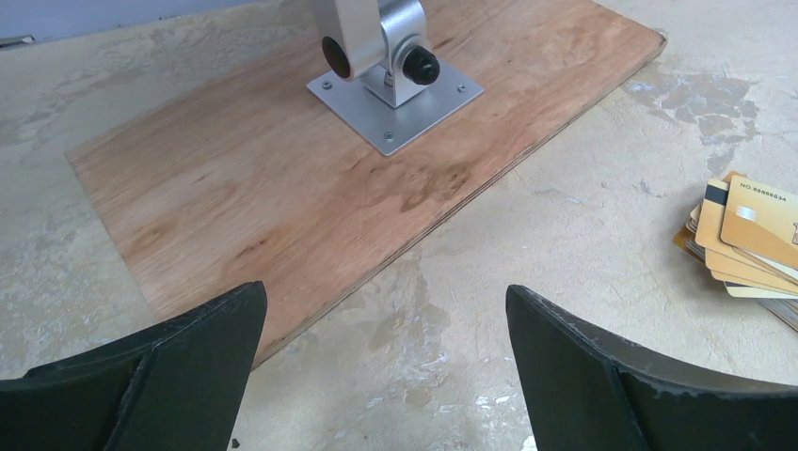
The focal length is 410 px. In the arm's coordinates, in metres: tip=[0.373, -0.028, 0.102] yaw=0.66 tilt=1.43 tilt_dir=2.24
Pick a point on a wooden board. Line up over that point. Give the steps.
Wooden board: pixel (282, 169)
Where the gripper would land: (398, 362)
Gap right in the image ≈ -0.080 m
Gap up in the image ≈ 0.125 m
Image right, in the arm's axes = (cos(yaw), sin(yaw)) = (cos(0.66), sin(0.66)) = (0.790, 0.613)
Image up, in the arm's axes = (-sin(yaw), cos(yaw)) = (-0.613, 0.790)
Move = gap right × image right + gap up × image up = -0.080 × (0.790, 0.613) + 0.125 × (-0.613, 0.790) = (-0.140, 0.050) m
New position = tip + move = (0.373, -0.028) + (-0.140, 0.050) = (0.233, 0.022) m
Distance to move = √((-0.140)² + 0.050²) = 0.149 m
Already lined up (within 0.02 m)? 0.149 ≥ 0.02, so no
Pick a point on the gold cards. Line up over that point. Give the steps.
Gold cards: pixel (748, 239)
Where the gripper would land: (398, 362)
Gap right in the image ≈ 0.199 m
Gap up in the image ≈ 0.057 m
Image right, in the arm's axes = (cos(yaw), sin(yaw)) = (cos(0.66), sin(0.66)) = (0.790, 0.613)
Image up, in the arm's axes = (-sin(yaw), cos(yaw)) = (-0.613, 0.790)
Move = gap right × image right + gap up × image up = 0.199 × (0.790, 0.613) + 0.057 × (-0.613, 0.790) = (0.122, 0.167) m
New position = tip + move = (0.373, -0.028) + (0.122, 0.167) = (0.495, 0.139) m
Distance to move = √(0.122² + 0.167²) = 0.207 m
Already lined up (within 0.02 m)? 0.207 ≥ 0.02, so no
